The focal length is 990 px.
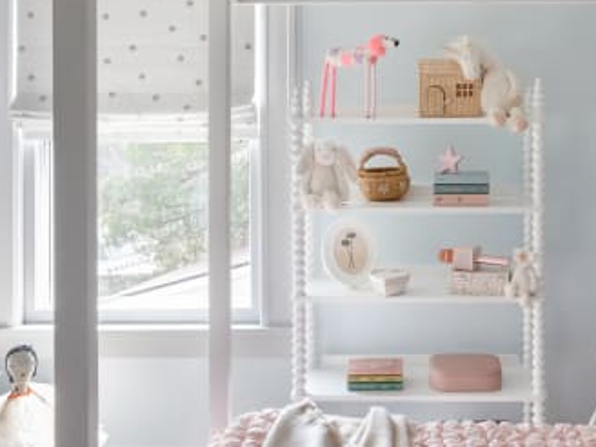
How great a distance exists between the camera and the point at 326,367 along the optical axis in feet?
11.8

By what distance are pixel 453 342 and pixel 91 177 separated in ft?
8.35

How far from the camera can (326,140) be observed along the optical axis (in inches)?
130

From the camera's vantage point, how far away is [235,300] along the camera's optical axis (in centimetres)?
386

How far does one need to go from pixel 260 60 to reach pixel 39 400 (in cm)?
143

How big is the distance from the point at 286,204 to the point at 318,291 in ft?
1.61

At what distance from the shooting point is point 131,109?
3700 mm

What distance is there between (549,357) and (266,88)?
1.47 meters

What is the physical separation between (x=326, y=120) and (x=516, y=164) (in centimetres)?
80

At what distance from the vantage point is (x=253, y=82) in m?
3.70

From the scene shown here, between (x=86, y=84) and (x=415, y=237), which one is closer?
(x=86, y=84)

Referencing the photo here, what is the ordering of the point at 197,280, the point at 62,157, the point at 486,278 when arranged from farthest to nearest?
the point at 197,280 > the point at 486,278 > the point at 62,157

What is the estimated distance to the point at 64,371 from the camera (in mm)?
1347

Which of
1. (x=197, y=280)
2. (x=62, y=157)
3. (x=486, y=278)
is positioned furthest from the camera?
(x=197, y=280)

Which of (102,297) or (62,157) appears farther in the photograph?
(102,297)

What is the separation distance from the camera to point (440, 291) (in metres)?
3.33

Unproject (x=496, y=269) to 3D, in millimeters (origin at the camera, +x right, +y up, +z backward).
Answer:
(681, -159, -3334)

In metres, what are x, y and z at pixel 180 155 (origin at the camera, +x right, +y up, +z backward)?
(-0.44, 0.26, -3.83)

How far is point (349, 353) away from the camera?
12.2 feet

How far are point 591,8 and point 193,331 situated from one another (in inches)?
75.5

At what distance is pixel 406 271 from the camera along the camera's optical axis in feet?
11.1

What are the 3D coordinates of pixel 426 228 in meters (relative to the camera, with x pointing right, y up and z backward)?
(0.48, -0.02, -3.66)

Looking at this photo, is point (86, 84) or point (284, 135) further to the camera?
point (284, 135)
